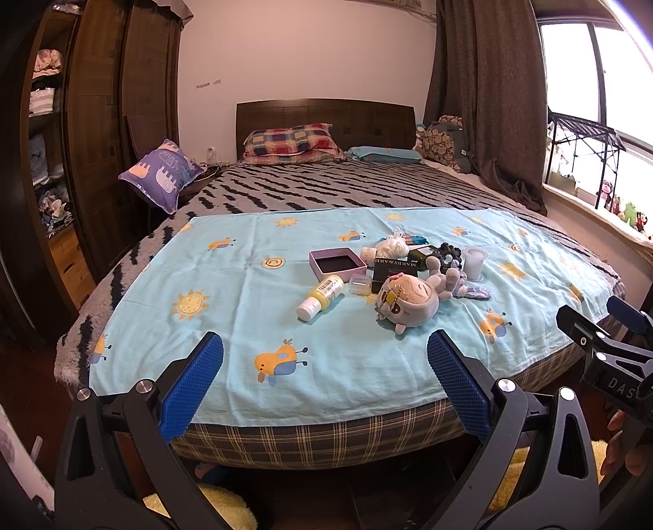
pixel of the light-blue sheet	[229, 294]
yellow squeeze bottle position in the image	[320, 296]
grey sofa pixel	not in the image
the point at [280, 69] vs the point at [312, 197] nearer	the point at [312, 197]
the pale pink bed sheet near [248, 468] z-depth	can't see any pale pink bed sheet
